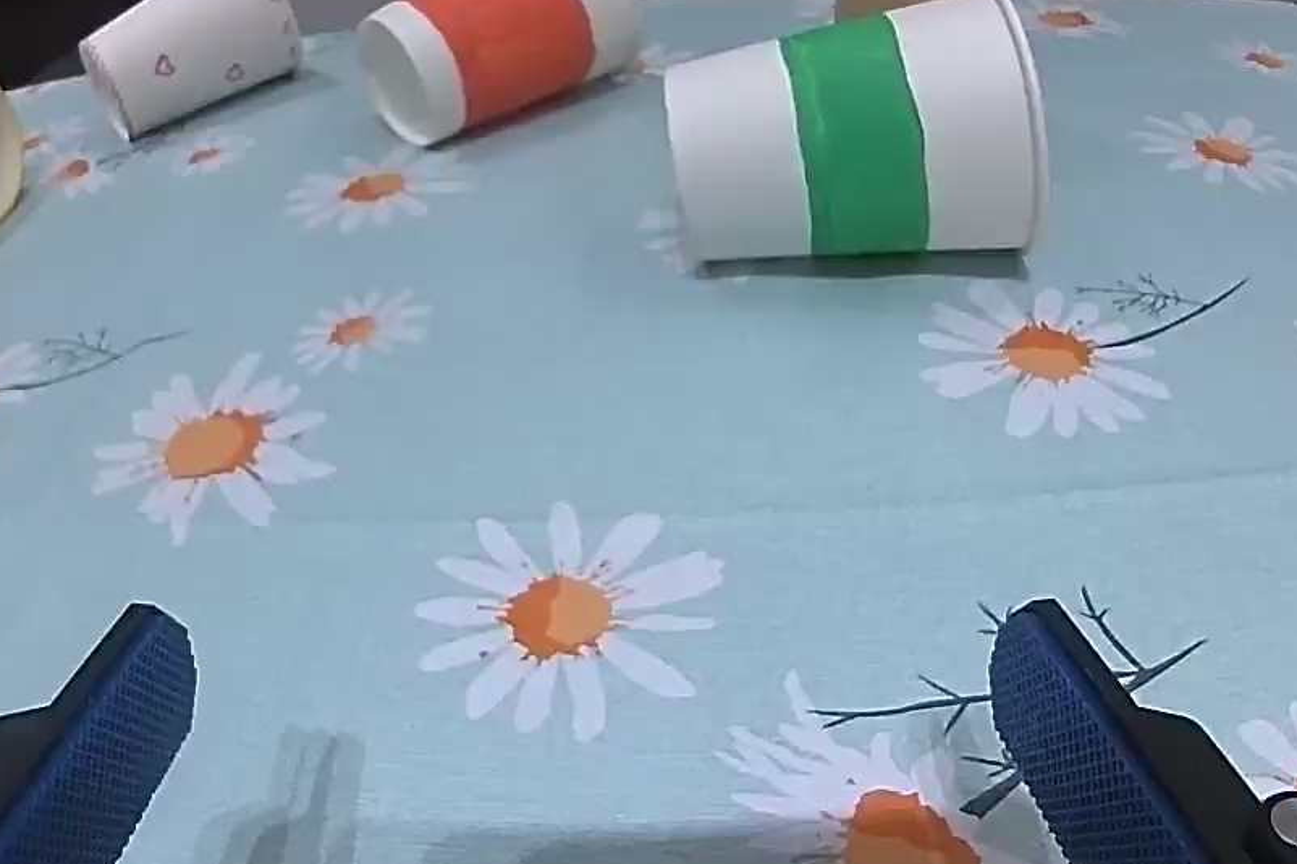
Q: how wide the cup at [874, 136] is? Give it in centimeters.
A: 5.9 centimeters
